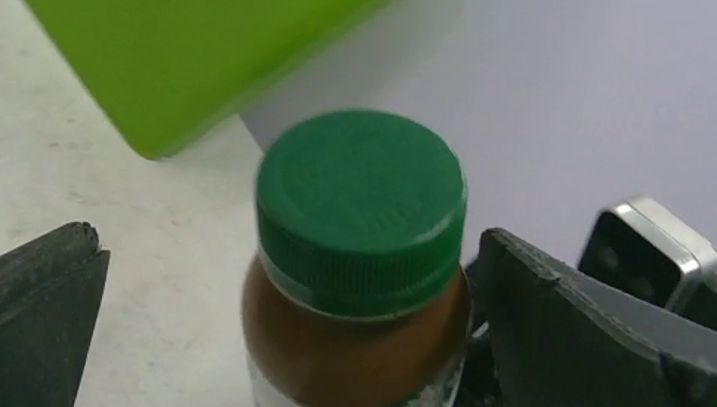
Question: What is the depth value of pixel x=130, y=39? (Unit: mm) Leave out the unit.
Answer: 555

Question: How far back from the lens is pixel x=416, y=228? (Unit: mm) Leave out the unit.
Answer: 107

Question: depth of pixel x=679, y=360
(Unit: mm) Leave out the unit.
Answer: 77

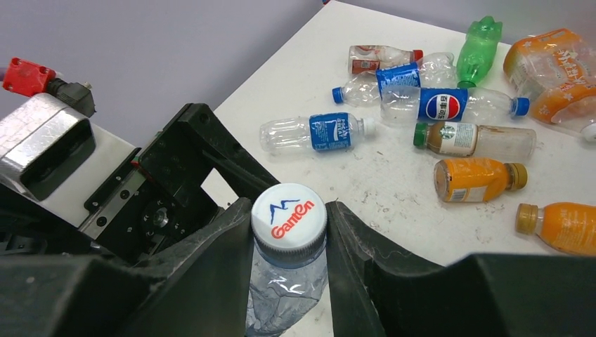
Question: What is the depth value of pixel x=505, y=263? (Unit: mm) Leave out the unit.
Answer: 33

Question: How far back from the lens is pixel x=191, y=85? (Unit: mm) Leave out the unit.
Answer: 702

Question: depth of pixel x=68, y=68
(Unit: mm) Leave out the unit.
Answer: 511

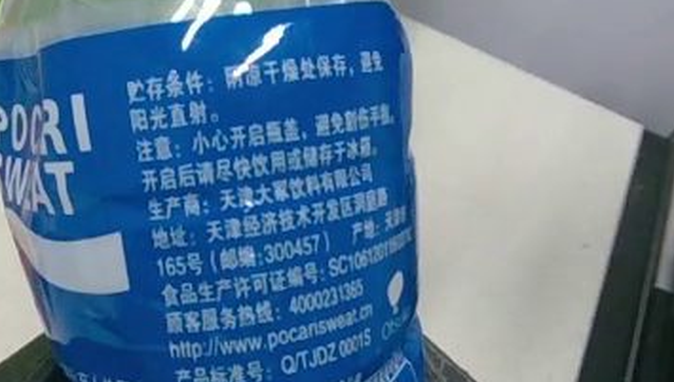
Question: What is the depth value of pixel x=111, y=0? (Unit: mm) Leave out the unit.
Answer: 85

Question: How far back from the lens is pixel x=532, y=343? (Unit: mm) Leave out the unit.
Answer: 516

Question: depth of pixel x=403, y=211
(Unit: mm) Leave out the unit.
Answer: 100

